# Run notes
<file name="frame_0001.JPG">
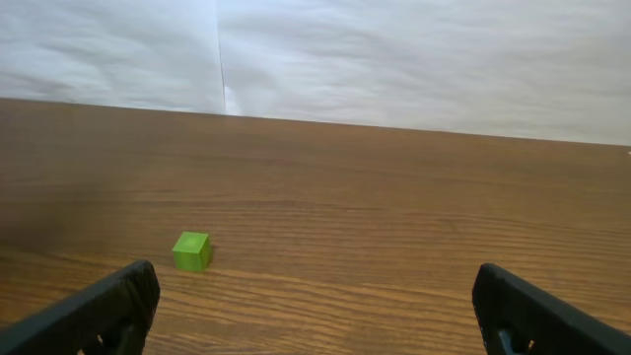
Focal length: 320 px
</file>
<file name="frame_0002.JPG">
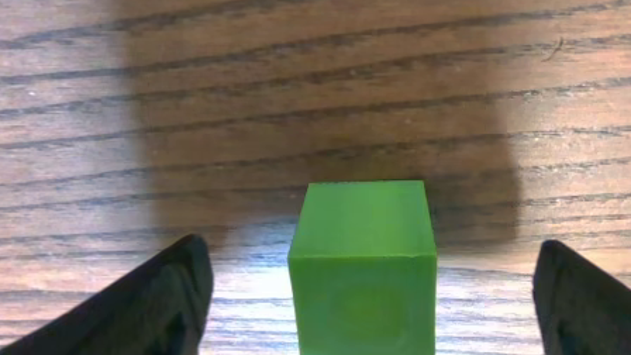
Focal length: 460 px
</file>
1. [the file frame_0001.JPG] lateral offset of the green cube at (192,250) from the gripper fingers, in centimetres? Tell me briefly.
Around 11.6 centimetres to the left.
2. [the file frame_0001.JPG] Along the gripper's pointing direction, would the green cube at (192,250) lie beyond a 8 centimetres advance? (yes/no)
Yes.
